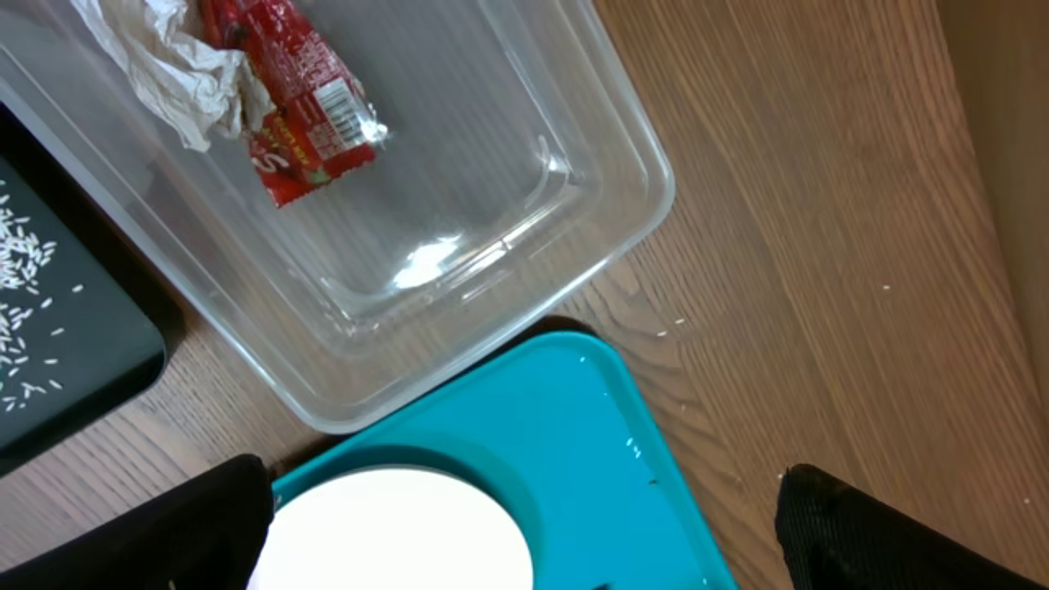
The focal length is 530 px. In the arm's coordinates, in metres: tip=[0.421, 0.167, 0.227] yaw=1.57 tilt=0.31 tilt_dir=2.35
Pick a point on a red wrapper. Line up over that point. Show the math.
Red wrapper: pixel (318, 136)
Spot straight below the gripper: (440, 261)
Gap right in the image ≈ -0.059 m
Gap up in the image ≈ 0.068 m
Image right, in the arm's axes = (cos(yaw), sin(yaw)) = (cos(1.57), sin(1.57)) = (0.001, 1.000)
Image up, in the arm's axes = (-sin(yaw), cos(yaw)) = (-1.000, 0.001)
Move = gap right × image right + gap up × image up = -0.059 × (0.001, 1.000) + 0.068 × (-1.000, 0.001) = (-0.068, -0.059) m
Goal = tip + move = (0.421, 0.167) + (-0.068, -0.059) = (0.353, 0.108) m
Distance to move = √((-0.068)² + (-0.059)²) = 0.090 m
Already lined up (within 0.02 m)? 0.090 ≥ 0.02, so no
